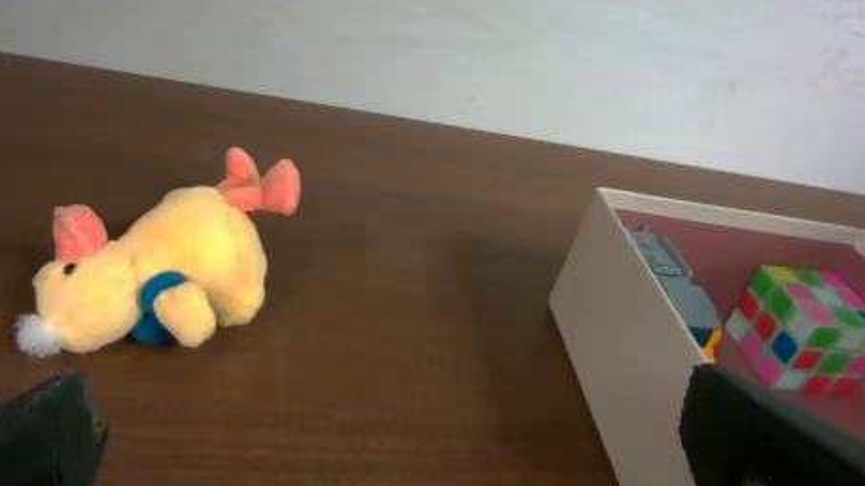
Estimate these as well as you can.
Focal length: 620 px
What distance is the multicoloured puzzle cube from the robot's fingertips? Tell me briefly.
The gap is 14.3 inches.
